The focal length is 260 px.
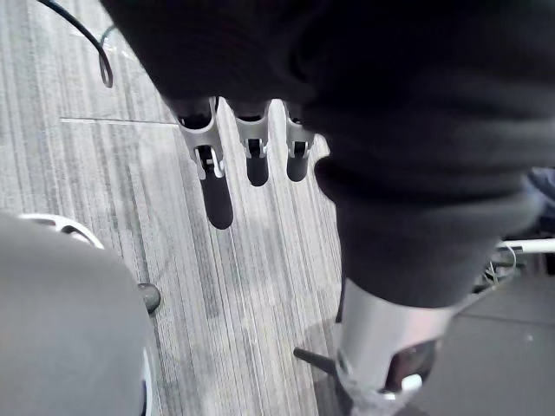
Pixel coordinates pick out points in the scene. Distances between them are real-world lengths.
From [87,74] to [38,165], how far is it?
201mm

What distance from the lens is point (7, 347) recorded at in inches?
4.27

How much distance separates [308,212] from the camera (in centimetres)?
77.4

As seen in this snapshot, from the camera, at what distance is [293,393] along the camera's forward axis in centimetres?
68.8

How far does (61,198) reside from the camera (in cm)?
47.6

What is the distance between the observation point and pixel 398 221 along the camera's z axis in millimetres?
51

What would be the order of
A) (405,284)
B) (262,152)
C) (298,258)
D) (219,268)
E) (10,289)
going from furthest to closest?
1. (298,258)
2. (219,268)
3. (262,152)
4. (10,289)
5. (405,284)

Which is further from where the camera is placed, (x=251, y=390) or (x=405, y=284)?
(x=251, y=390)

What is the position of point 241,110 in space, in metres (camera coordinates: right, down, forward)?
(-0.021, -0.052, 0.129)

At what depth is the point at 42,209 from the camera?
462 millimetres

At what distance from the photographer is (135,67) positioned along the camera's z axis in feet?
1.839

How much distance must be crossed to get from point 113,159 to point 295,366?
0.654 m

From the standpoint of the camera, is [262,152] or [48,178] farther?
[48,178]

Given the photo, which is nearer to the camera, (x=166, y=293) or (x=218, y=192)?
(x=218, y=192)

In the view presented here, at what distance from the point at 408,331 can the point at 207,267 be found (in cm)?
58.6

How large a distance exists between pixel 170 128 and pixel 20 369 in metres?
0.562

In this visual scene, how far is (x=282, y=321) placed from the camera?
69.2cm

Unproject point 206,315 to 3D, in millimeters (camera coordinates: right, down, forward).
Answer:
(-174, 222, 590)

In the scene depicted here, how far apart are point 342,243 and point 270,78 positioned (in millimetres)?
43

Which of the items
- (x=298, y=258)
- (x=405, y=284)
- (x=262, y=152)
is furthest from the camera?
(x=298, y=258)

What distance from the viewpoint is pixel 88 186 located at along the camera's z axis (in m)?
0.500

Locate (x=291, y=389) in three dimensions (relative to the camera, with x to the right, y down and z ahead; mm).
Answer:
(19, 452, 687)
